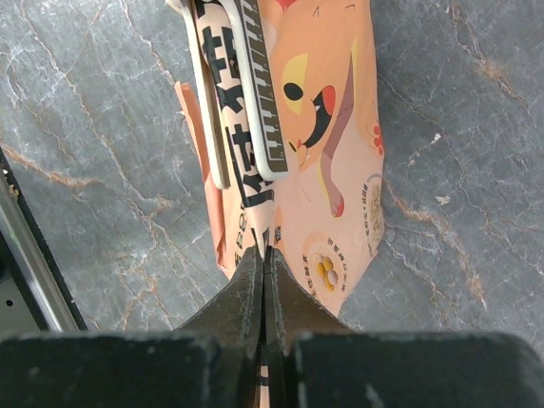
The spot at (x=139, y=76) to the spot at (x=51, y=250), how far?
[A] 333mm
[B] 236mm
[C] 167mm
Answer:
C
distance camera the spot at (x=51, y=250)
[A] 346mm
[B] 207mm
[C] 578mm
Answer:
A
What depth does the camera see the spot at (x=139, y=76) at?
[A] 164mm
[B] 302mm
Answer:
B
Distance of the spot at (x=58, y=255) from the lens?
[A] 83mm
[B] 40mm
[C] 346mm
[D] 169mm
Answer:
C
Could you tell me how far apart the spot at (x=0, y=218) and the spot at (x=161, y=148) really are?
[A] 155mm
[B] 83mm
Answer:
A
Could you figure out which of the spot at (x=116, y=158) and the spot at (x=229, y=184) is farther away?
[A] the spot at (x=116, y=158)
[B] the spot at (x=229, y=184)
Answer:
A
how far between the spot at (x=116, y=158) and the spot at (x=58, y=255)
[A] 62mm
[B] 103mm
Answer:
B
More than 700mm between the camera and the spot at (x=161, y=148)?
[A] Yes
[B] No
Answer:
B
